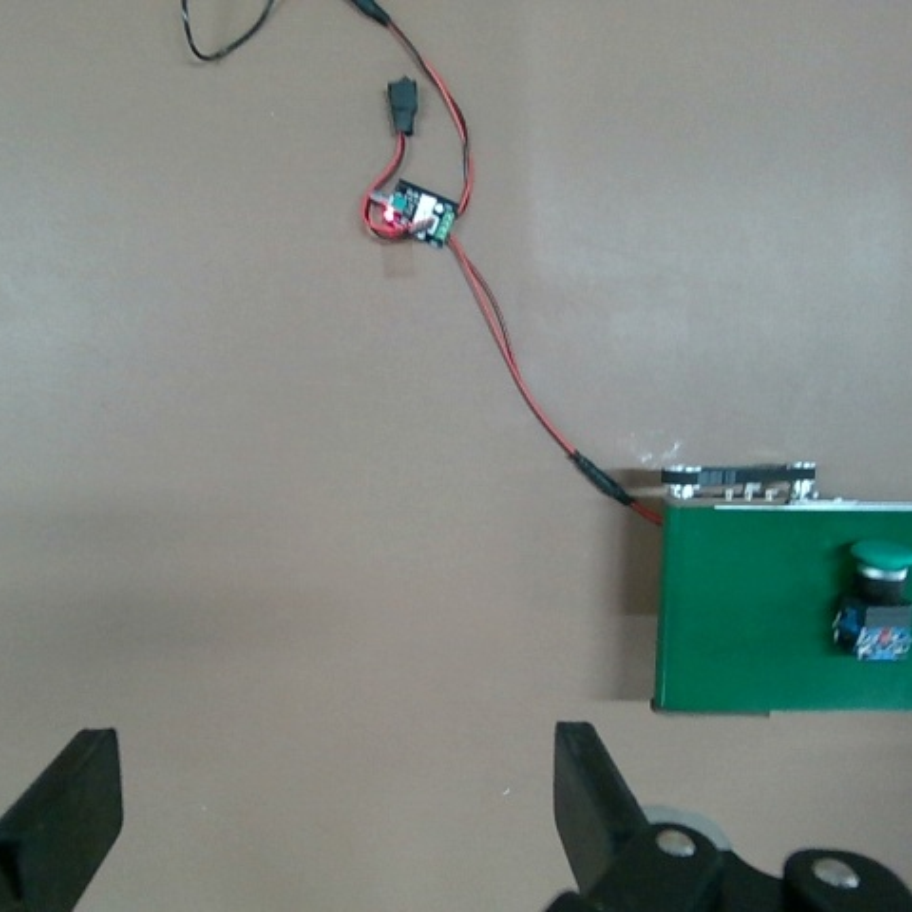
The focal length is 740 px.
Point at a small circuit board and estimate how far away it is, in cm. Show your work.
Position in the image: (430, 213)
Edges: (392, 202), (450, 226)
Span in pixels = √((450 − 392)² + (226 − 202)²) = 63 px
True span ≈ 4.6 cm
Distance from the camera = focal length × true span ÷ span in pixels = 740 × 4.6 ÷ 63 = 54.0 cm
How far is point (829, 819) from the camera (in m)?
0.606
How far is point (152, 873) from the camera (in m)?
0.610
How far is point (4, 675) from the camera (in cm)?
59.1
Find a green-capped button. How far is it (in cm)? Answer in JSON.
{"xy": [882, 555], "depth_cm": 49.8}
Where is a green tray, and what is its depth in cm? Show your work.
Position in the image: (755, 580)
Edges: (821, 502), (821, 709)
Span in pixels = 709 − 502 = 207 px
True span ≈ 14.9 cm
Distance from the camera = focal length × true span ÷ span in pixels = 740 × 14.9 ÷ 207 = 53.3 cm
